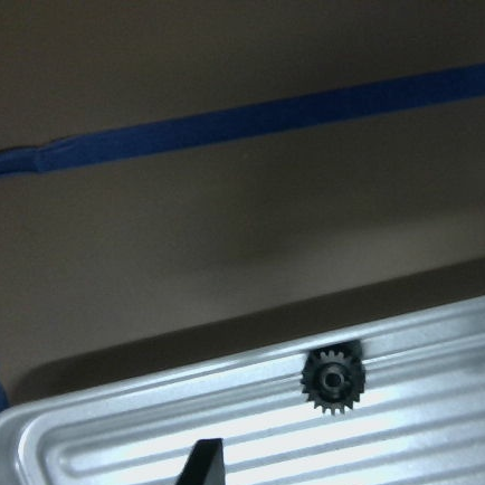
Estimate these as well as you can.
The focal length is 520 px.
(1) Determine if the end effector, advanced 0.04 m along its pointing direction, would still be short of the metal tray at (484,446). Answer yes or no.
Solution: No.
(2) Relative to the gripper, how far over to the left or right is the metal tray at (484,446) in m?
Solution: 0.047 to the right
